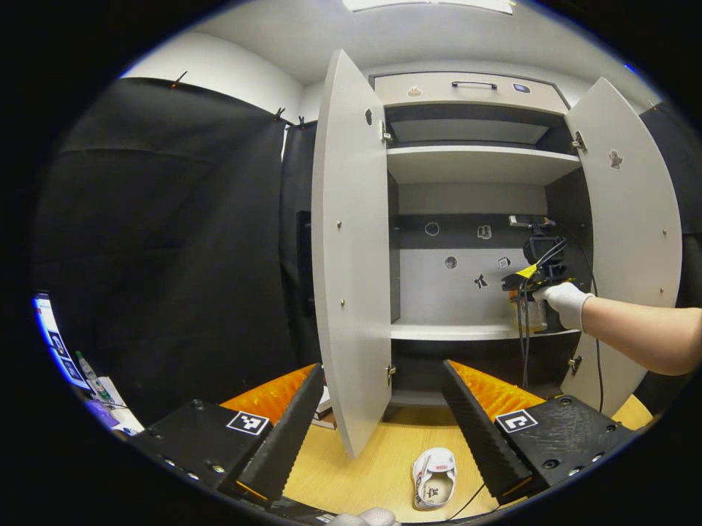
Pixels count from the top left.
* **farther from camera (the shoe cabinet @ (480,164) vs the spot at pixel (331,150)):** The shoe cabinet @ (480,164)
* **the spot at pixel (392,416) to the shoe cabinet @ (480,164) dist:** 31.4in
* **Euclidean distance the spot at pixel (358,183) to the spot at pixel (331,150):** 3.4in
* **the spot at pixel (392,416) depth from viewpoint:** 20.5in
* **viewer distance to the spot at pixel (349,294):** 11.1in
* **the spot at pixel (229,264) camera distance:** 30.9in
* **further back: the spot at pixel (358,183) or the spot at pixel (381,364):** The spot at pixel (381,364)
* **the spot at pixel (567,187) camera distance:** 14.6in
